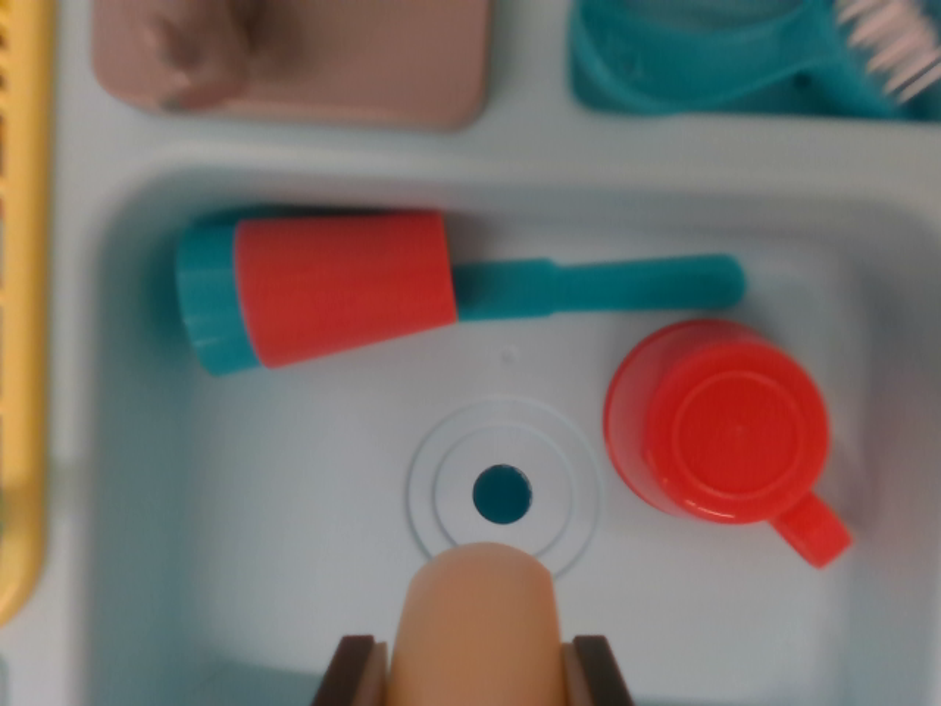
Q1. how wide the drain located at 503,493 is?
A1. 1.7 cm

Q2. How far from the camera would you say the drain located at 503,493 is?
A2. 27.2 cm

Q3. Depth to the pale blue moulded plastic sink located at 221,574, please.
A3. 27.2 cm

